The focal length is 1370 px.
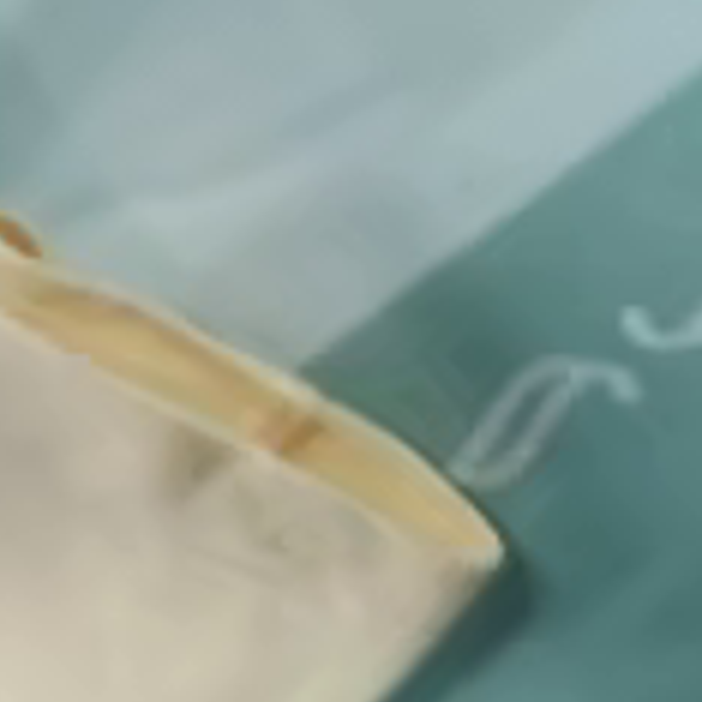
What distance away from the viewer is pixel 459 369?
180 millimetres

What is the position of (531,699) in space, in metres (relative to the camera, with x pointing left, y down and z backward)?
(-0.026, 0.049, -0.191)

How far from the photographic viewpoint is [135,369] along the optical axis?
19.9 centimetres

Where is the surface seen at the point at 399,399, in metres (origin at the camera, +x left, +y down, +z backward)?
(-0.006, 0.006, -0.186)

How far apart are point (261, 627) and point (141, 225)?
6.2 cm

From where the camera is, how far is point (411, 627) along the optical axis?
19.3 centimetres

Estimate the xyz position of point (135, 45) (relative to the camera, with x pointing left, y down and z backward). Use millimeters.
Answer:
(29, -40, -187)

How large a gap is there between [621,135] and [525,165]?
0.011 m

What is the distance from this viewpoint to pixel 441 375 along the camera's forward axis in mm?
181

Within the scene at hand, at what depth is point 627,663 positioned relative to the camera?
18.2 centimetres

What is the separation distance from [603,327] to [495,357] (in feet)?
0.049

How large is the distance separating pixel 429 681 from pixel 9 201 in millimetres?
95

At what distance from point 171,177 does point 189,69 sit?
0.015 meters

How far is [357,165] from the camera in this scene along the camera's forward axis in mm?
177

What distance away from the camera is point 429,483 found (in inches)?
7.28

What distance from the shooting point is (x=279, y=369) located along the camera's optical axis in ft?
0.641

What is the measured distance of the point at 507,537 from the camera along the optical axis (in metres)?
0.185

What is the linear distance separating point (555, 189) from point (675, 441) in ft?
0.110
